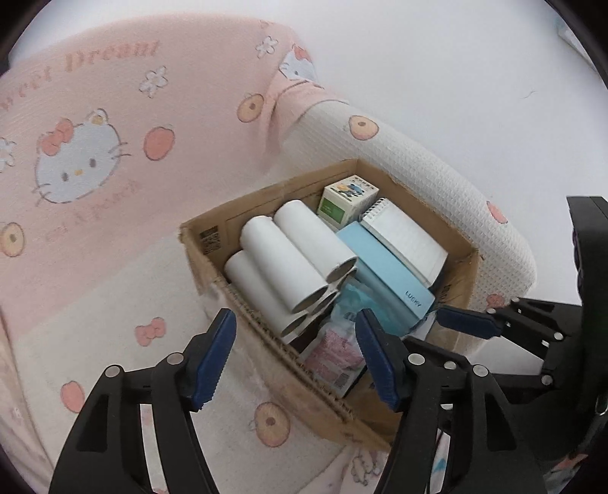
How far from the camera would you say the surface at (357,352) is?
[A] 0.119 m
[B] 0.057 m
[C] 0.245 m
[C]
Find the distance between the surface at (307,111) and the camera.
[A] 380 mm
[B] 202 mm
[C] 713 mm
[A]
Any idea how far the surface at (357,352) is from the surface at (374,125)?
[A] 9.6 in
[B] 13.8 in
[B]
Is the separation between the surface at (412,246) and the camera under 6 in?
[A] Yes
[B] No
[B]
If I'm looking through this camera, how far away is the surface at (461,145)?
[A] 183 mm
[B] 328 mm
[B]
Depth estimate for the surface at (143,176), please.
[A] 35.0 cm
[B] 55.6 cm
[A]
